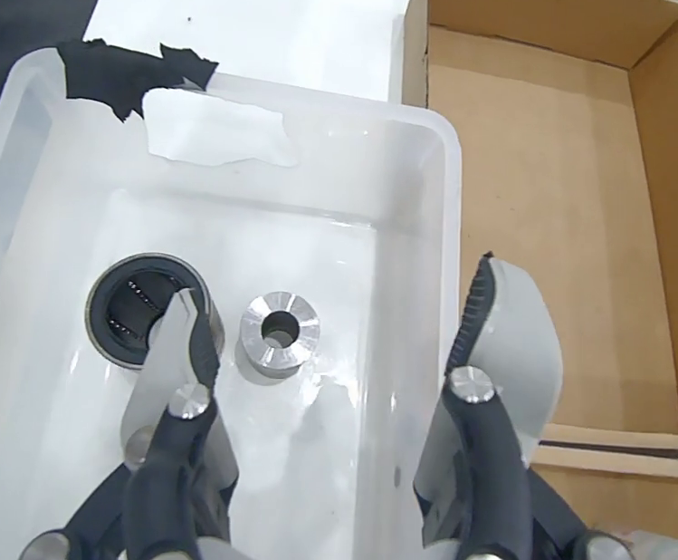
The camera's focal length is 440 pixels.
Q: Which sits in front relative to the camera, the black bearing located at (125, 300) or the point at (150, 140)?
A: The black bearing located at (125, 300)
Q: Which is nearest the camera out of the point at (48, 473) and the point at (555, 376)?
A: The point at (555, 376)
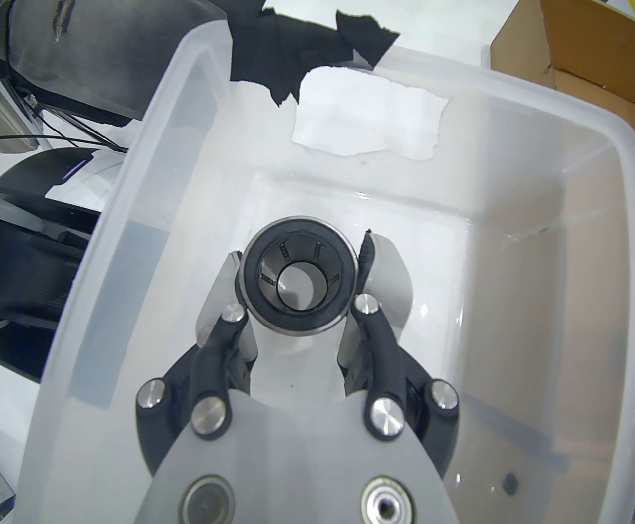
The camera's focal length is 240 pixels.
Q: Which sits in front relative to the camera, the point at (271, 138) or the point at (351, 106)?
A: The point at (351, 106)
Q: Which is nearest the camera out of the point at (431, 285) and the point at (530, 421)?
A: The point at (530, 421)
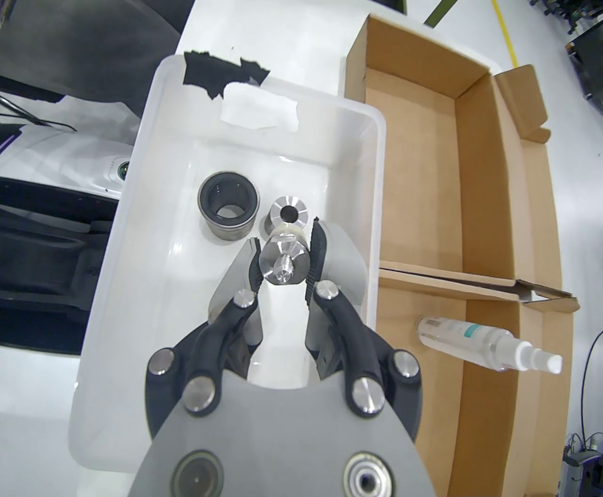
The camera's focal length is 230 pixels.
Q: Which sits in front relative to the camera, the white bin located at (375, 156) or the point at (250, 126)?
A: The white bin located at (375, 156)
Q: Which is nearest the camera out of the point at (193, 88) and the point at (450, 332)?
A: The point at (193, 88)
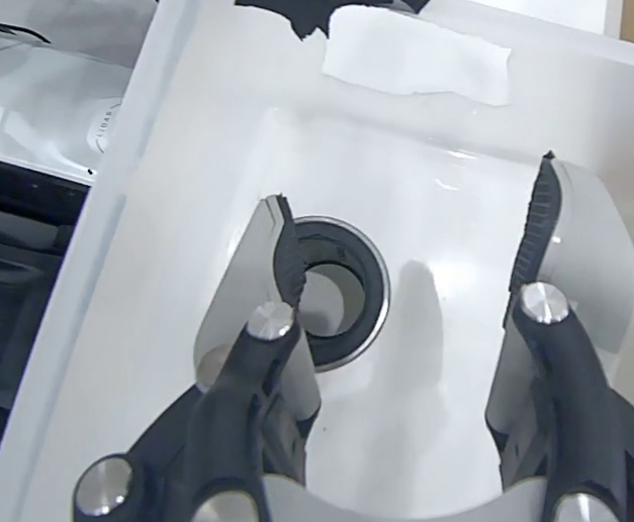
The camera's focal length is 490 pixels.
Q: Which sits in front relative to the camera, the point at (401, 430) or the point at (17, 264)?
A: The point at (401, 430)
Q: Which is nearest the camera out of the point at (28, 70) and the point at (569, 256)?
A: The point at (569, 256)
